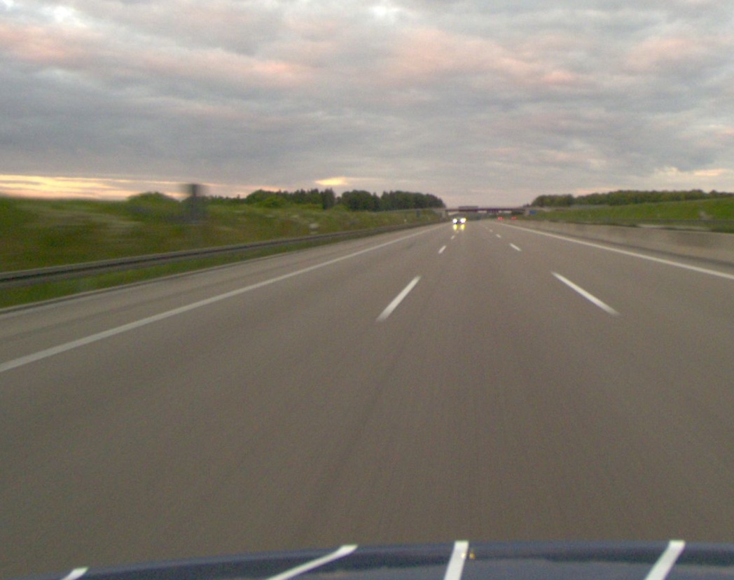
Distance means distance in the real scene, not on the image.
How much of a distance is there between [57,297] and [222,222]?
71.8 feet

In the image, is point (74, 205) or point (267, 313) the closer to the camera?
point (267, 313)

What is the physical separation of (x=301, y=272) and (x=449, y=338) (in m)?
12.4

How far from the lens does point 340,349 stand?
27.9 feet

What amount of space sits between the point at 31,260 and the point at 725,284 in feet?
60.4

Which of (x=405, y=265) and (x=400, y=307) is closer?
(x=400, y=307)

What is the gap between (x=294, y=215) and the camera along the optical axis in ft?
167

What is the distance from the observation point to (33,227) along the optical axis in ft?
71.1

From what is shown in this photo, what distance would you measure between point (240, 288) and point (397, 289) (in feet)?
14.2

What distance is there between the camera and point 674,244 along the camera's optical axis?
2100 centimetres

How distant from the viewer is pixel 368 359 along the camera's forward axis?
25.5ft

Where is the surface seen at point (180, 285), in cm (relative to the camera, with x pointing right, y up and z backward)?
(-485, 20, -1836)

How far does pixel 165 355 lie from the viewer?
8.76 metres

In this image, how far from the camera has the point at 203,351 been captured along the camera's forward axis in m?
8.82

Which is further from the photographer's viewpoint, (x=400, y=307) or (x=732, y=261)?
(x=732, y=261)

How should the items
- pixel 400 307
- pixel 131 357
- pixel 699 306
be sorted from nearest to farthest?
pixel 131 357 < pixel 699 306 < pixel 400 307

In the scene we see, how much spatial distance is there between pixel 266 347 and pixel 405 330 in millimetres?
1955

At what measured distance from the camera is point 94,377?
25.5 ft

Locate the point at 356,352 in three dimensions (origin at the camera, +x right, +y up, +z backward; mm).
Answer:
(-54, -758, -8157)

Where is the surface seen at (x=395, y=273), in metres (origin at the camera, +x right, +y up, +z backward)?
(1.00, 0.50, -18.81)

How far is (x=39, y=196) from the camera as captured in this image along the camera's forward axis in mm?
23281

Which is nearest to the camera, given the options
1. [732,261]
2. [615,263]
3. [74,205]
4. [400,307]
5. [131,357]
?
[131,357]

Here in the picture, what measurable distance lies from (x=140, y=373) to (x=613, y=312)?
6.93 meters
